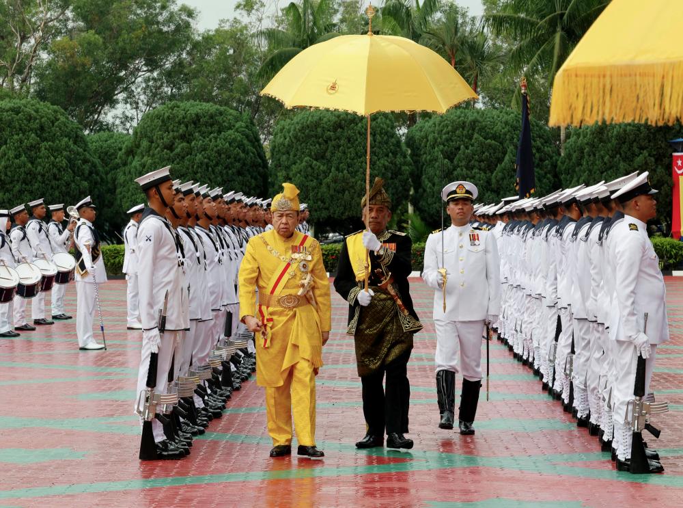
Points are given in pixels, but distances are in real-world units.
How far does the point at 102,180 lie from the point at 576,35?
1962 cm

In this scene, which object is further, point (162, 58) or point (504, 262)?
point (162, 58)

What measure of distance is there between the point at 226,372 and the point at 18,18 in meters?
49.3

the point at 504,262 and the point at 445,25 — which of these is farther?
the point at 445,25

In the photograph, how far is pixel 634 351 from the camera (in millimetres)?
7879

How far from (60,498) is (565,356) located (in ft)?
18.2

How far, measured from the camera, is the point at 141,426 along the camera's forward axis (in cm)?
997

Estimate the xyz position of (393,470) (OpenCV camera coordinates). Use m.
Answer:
(0.40, 1.66, 8.15)

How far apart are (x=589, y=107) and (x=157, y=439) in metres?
4.55

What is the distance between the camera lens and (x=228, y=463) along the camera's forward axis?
8.42 m

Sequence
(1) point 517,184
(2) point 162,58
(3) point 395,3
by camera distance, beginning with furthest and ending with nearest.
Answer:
(2) point 162,58 > (3) point 395,3 > (1) point 517,184

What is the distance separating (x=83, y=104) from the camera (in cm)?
5862

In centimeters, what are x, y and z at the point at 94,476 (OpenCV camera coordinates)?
(-186, 168, 799)

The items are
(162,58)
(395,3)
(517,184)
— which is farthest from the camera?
(162,58)

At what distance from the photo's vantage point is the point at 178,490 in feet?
24.6

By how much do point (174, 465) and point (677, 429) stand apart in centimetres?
457

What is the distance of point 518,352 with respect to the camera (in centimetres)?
1519

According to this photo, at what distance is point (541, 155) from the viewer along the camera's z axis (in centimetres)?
3959

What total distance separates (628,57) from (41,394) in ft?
27.9

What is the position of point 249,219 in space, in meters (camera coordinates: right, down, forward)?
(-1.46, -0.55, 16.83)

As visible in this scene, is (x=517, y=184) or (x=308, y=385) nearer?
(x=308, y=385)

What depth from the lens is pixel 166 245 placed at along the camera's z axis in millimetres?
8711

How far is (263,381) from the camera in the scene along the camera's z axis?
8.59m
